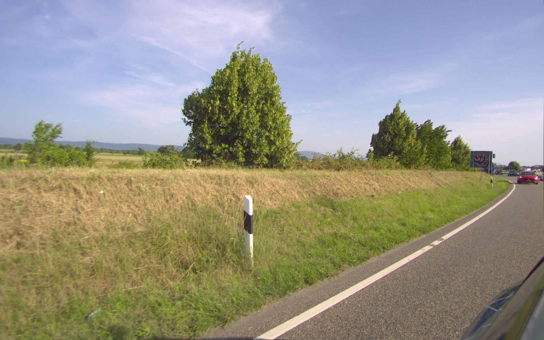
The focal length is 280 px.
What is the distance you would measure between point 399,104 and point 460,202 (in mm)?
12207

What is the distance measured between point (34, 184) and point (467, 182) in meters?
20.9

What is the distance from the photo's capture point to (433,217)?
25.3 ft

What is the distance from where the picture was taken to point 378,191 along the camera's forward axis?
9.07 m

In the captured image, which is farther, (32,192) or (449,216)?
(449,216)

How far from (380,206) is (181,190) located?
579 centimetres

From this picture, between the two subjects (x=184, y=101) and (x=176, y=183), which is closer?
(x=176, y=183)

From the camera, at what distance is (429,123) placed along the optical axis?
2947 centimetres

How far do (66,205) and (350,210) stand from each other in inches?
225

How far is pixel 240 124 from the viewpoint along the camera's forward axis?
887cm

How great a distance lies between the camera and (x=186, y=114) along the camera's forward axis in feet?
34.3

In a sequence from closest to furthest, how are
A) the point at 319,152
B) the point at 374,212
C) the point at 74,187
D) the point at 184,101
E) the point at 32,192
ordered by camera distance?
the point at 32,192 < the point at 74,187 < the point at 374,212 < the point at 184,101 < the point at 319,152

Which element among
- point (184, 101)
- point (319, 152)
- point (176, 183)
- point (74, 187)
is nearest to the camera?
point (74, 187)

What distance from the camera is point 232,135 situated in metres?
9.22

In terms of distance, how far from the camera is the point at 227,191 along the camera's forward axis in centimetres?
530

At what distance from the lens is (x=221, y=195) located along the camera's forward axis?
16.6 feet

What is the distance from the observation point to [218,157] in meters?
8.40

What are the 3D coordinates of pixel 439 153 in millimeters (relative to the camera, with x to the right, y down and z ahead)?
(17328, -1304, 28407)

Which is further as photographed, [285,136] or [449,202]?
[449,202]

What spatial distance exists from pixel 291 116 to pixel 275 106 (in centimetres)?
169

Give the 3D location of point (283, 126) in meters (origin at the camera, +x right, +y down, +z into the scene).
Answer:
(0.54, -1.36, 9.82)

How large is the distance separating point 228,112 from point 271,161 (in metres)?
2.34

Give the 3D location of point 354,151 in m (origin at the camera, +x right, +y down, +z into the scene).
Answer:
(4.99, -0.86, 16.33)
